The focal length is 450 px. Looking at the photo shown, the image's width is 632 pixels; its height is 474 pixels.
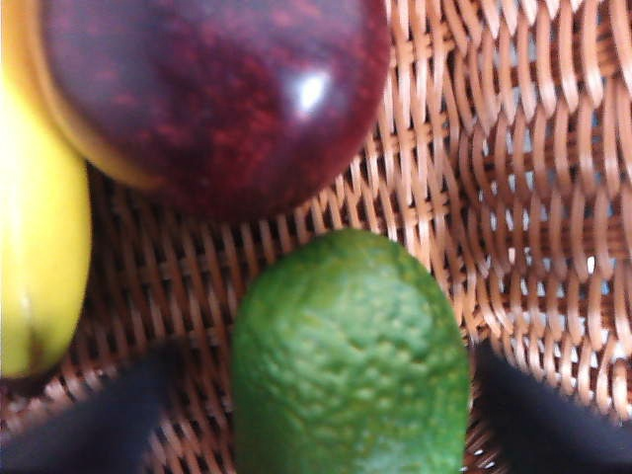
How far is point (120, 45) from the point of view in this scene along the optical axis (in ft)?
0.220

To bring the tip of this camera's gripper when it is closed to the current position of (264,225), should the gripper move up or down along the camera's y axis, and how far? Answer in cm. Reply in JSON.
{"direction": "up", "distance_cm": 3.3}

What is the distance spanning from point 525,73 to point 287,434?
101 millimetres

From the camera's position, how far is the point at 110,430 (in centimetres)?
8.9

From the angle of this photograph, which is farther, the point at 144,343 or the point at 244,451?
the point at 144,343

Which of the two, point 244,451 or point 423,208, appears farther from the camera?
point 423,208

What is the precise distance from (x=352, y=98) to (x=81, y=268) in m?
0.072

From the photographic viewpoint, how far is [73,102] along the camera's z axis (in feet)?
0.241

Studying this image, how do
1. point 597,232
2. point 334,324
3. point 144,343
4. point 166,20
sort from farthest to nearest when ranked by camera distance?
point 144,343, point 597,232, point 334,324, point 166,20

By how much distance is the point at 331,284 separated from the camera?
0.291ft

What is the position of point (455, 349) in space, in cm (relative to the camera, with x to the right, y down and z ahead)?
(2.8, 2.4, 9.5)

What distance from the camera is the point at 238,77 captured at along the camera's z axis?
0.225ft

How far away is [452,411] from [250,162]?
0.214 ft

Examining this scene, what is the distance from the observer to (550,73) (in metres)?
0.107

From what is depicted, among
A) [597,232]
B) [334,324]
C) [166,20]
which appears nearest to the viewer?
[166,20]

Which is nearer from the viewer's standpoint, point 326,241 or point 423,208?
point 326,241

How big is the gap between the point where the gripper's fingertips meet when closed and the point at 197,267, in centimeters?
4.5

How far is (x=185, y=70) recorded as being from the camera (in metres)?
0.068

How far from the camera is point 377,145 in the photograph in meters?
0.135

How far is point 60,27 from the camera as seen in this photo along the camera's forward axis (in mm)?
69

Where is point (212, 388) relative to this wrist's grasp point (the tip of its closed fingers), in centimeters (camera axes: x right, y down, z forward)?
(-3.6, 1.8, 1.8)

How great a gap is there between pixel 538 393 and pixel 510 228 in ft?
0.181

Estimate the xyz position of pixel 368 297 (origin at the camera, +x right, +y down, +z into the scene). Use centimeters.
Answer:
(0.9, 1.2, 8.7)

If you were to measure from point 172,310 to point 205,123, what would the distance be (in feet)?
0.260

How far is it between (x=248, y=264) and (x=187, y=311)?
23 mm

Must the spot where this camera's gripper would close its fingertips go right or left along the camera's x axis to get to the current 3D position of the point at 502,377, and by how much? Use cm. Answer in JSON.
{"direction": "right", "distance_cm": 3.8}

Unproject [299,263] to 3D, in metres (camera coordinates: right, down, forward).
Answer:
(-0.005, 0.005, 0.094)
